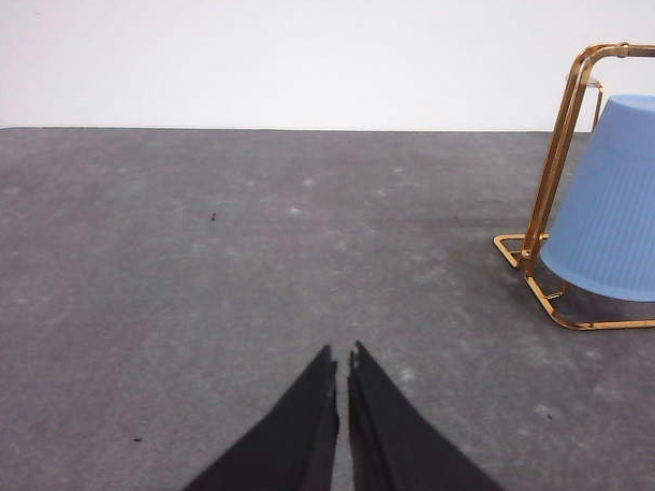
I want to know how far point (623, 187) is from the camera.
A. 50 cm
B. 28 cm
B
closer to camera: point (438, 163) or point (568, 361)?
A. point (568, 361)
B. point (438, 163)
A
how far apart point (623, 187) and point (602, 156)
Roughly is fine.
2 cm
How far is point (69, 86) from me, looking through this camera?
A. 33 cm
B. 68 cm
B
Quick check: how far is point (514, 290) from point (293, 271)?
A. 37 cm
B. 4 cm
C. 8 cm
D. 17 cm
D
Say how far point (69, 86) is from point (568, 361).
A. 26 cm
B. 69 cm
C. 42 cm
B
